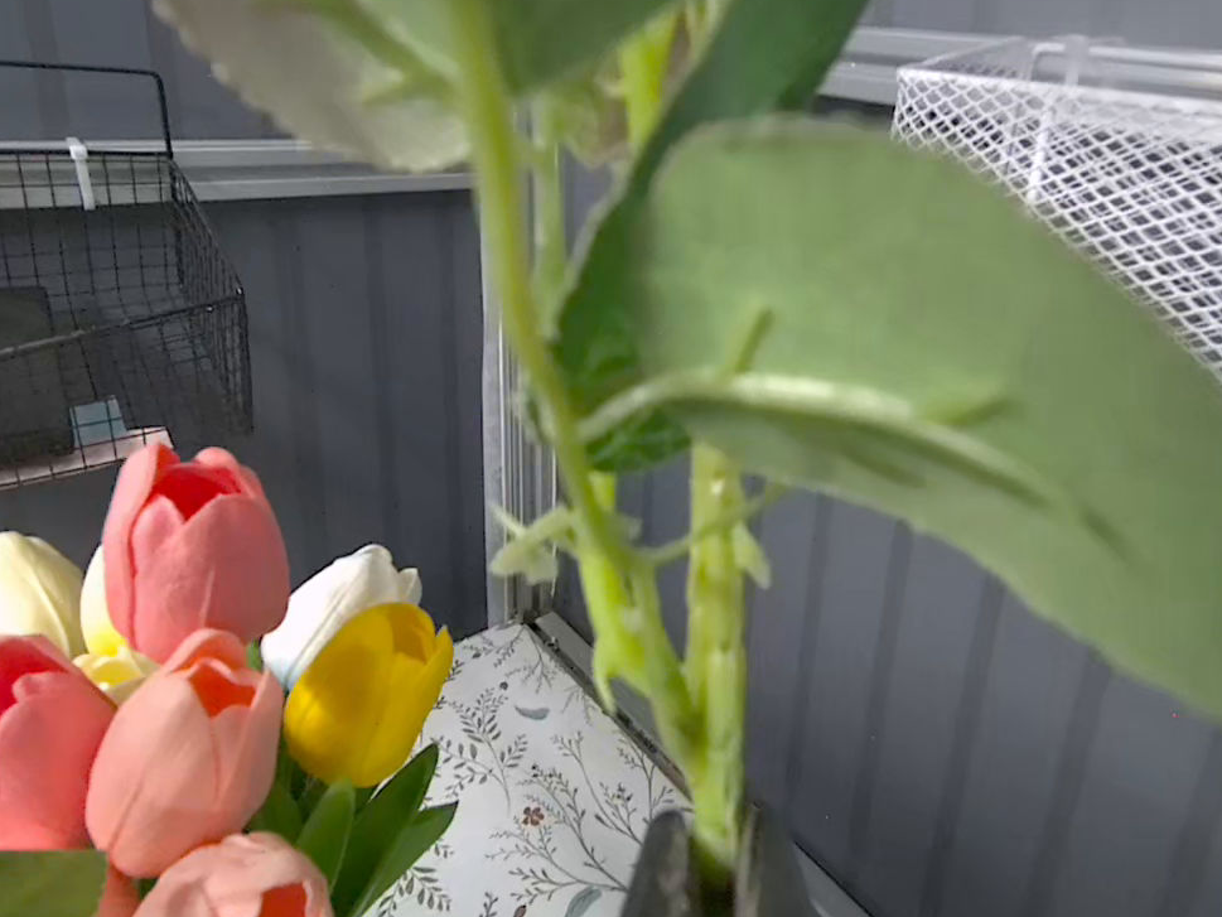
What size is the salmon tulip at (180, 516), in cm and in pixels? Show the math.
True span ≈ 3.8 cm
Edge pixels: (163, 444), (207, 629)
Apparent span = √((207 − 163)² + (629 − 444)²) = 190 px
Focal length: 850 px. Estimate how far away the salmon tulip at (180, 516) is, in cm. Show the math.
Depth = focal length × true span ÷ apparent span = 850 × 3.8 ÷ 190 = 17.0 cm
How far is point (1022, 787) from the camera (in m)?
0.431
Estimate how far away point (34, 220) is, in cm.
47.8
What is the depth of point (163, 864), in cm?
16.5
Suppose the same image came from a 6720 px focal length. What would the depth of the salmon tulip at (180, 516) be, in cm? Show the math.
Depth = focal length × true span ÷ apparent span = 6720 × 3.8 ÷ 190 = 134.4 cm
